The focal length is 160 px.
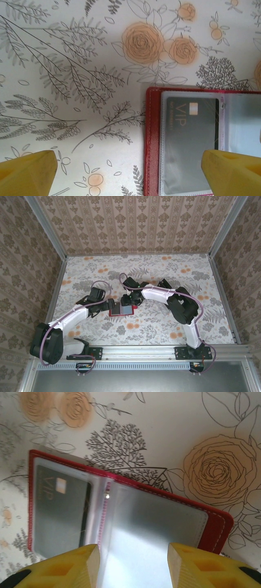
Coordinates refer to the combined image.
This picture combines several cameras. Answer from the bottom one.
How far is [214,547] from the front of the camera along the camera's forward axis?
0.095 m

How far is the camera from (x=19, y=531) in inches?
6.89

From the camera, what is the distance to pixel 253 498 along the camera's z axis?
0.084 meters

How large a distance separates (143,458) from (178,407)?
0.035 m

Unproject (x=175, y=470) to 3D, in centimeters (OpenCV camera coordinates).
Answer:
(2.6, -1.2, 9.7)

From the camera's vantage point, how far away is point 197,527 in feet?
0.312

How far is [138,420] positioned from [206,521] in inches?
2.89

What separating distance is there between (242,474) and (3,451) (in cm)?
20.2

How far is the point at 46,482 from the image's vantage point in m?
0.129

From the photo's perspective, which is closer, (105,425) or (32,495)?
(105,425)

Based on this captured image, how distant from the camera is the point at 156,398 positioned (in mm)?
92

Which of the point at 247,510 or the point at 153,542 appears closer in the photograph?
the point at 247,510

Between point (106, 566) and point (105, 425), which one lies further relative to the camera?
point (106, 566)

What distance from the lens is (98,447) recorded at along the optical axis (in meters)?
0.114

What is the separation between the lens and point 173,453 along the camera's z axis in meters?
0.095

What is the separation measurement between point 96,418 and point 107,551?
9.9 centimetres

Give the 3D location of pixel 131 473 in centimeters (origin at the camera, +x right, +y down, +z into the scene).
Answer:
(0.0, -1.1, 10.8)
